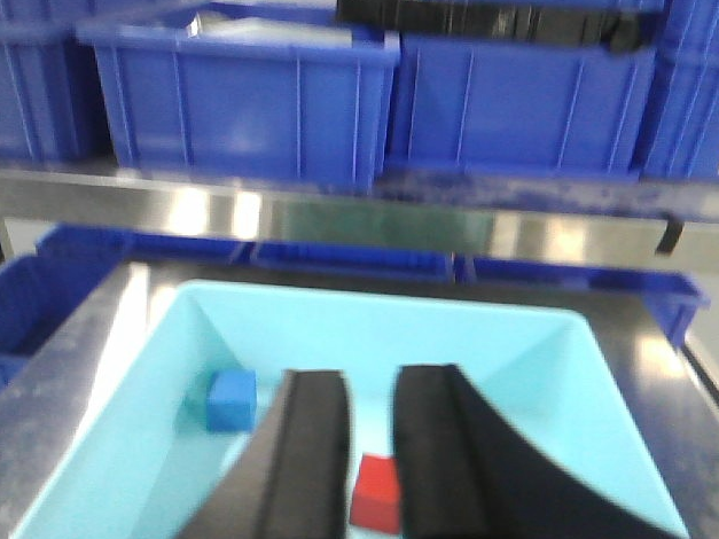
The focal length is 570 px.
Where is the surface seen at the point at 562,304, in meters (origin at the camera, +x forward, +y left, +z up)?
(0.648, -0.232, -0.040)

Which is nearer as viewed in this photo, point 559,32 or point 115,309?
point 115,309

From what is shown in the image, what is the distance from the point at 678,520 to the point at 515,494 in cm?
28.2

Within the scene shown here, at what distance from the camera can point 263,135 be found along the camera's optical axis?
650mm

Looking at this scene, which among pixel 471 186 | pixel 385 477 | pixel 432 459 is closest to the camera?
pixel 432 459

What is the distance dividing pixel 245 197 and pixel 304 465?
557mm

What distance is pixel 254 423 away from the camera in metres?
0.450

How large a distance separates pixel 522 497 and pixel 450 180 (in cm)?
64.5

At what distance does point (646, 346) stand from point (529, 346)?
0.669 ft

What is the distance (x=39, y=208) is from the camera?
0.637m

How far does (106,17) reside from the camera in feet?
2.297

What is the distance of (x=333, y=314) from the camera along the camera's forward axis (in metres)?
0.457

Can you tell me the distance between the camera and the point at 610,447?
36.5 cm

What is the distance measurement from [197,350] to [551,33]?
60.2 centimetres

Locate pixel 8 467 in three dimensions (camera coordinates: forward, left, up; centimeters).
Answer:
(42.0, 25.5, -14.4)

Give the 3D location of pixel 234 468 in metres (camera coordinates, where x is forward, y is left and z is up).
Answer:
(0.082, 0.018, -0.028)

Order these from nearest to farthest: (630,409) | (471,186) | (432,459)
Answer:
(432,459), (630,409), (471,186)

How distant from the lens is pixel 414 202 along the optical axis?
616mm

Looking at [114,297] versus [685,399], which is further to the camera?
[114,297]

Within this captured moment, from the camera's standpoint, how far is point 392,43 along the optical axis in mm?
685

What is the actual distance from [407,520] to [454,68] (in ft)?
2.393

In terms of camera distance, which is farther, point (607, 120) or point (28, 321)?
point (28, 321)

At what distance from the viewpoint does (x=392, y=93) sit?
2.467ft
